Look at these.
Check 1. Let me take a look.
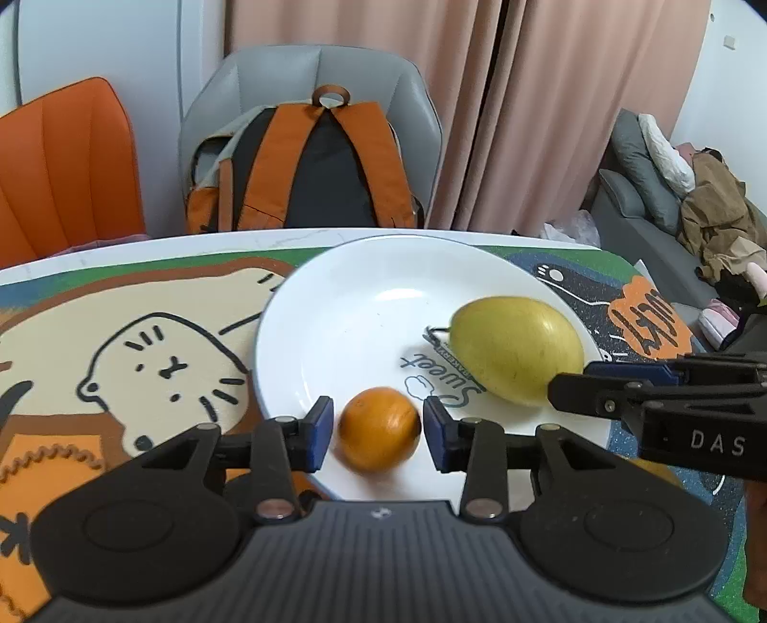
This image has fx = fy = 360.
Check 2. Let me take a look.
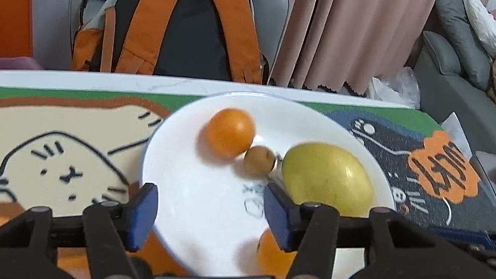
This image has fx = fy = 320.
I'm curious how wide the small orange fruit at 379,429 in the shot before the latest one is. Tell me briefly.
Best guess: 0.035 m.
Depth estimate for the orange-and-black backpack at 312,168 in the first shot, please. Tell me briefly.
Close to 0.504 m.
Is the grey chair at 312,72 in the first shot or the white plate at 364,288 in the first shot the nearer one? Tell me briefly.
Going with the white plate.
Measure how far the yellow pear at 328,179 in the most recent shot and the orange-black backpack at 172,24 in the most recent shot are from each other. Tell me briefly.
Straight line: 0.446 m.
